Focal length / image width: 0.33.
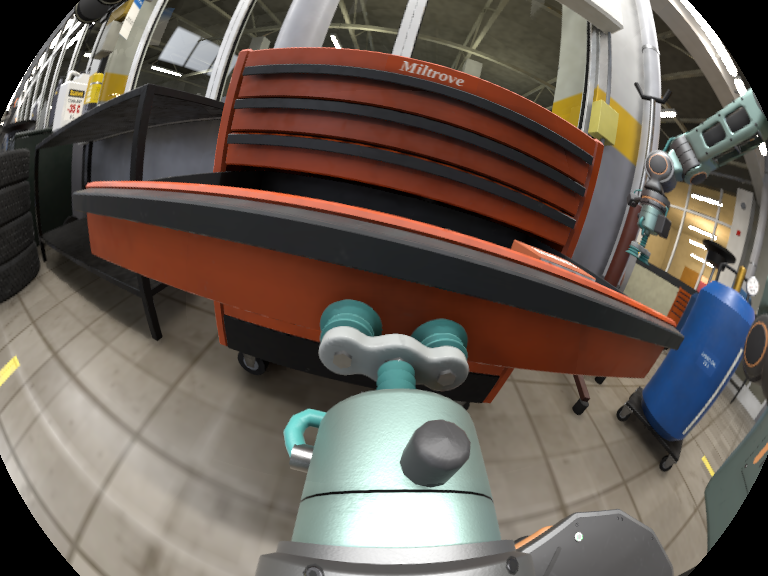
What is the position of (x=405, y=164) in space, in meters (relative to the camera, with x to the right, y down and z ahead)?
(0.034, -0.193, 0.362)

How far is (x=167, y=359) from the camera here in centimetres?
59.8

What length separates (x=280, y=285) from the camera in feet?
0.50

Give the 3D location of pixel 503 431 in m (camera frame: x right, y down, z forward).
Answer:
(0.403, 0.484, 0.690)

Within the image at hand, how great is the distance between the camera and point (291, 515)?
35.7 centimetres

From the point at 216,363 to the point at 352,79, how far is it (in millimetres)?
852

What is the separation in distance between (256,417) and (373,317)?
64.9 centimetres

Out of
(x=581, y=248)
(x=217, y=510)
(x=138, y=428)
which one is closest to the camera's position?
(x=217, y=510)

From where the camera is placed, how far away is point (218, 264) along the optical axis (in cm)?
14.7

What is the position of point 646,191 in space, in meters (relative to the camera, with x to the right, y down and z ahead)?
(0.490, -0.180, 0.260)

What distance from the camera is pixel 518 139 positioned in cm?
34.7

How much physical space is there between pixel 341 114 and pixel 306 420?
0.44m

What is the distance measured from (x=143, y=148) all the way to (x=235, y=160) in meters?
0.41

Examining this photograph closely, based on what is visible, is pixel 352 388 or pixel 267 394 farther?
pixel 352 388

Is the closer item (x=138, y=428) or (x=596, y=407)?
(x=138, y=428)

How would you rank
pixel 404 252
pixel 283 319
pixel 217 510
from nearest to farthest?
1. pixel 404 252
2. pixel 283 319
3. pixel 217 510

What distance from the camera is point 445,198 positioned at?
40.4 centimetres

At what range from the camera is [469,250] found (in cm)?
13.1

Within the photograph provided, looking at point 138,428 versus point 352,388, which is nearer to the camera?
point 138,428

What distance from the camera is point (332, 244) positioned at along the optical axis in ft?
0.38

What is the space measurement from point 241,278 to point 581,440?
1173 mm

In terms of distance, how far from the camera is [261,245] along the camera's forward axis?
11.6 cm

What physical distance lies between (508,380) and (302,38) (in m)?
1.60
